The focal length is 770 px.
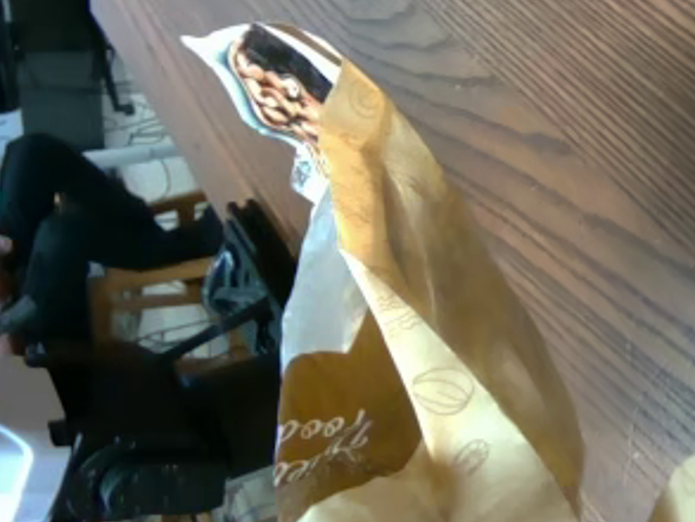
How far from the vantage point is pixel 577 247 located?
0.923 ft

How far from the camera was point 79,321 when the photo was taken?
82.11 inches

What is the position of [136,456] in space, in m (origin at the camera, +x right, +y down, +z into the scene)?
(-0.097, 0.093, 0.387)

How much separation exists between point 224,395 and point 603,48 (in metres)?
0.268

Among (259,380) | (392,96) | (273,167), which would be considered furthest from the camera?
(273,167)

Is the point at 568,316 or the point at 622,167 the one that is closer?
the point at 622,167

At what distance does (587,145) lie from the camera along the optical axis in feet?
0.874

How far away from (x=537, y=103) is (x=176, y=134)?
0.466m

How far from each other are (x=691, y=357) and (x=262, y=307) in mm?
310

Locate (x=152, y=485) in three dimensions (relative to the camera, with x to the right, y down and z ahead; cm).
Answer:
(-9.1, 10.9, 39.3)

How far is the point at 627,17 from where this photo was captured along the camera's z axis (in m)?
0.241

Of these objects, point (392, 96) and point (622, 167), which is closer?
point (622, 167)

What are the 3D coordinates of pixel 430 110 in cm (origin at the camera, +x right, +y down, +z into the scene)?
(3.9, -6.9, 35.2)

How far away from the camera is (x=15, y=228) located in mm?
2444

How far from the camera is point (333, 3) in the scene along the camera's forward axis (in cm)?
41.4

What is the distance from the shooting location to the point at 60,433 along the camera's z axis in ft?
1.215

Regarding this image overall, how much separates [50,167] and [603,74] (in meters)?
2.377

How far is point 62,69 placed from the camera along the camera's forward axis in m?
3.678

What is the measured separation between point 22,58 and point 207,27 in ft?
10.993

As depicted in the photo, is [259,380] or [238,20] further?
[238,20]

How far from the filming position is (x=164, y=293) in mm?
2372

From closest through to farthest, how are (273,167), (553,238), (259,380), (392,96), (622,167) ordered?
1. (622,167)
2. (553,238)
3. (392,96)
4. (259,380)
5. (273,167)

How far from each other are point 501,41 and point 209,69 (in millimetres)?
342
